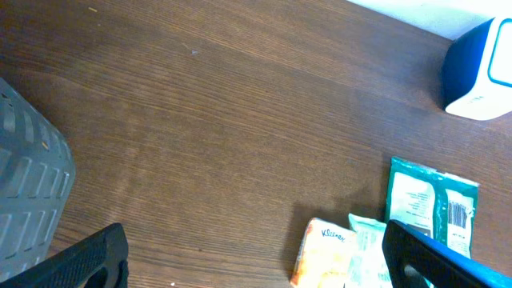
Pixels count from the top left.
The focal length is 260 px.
**Question:** To put the grey basket located at (38,172) where the barcode located at (458,216) is, should it go right or left in the photo?
A) left
B) right
**Answer:** B) right

**Question:** If the robot picked up the grey basket located at (38,172), which way would it have to carry it in the image to reach the barcode located at (458,216), down or up?
A) down
B) up
**Answer:** A) down

**Question:** Does moving the grey basket located at (38,172) to where the barcode located at (458,216) is mean moving it farther from the camera or closer to the camera?
A) farther
B) closer
**Answer:** A) farther

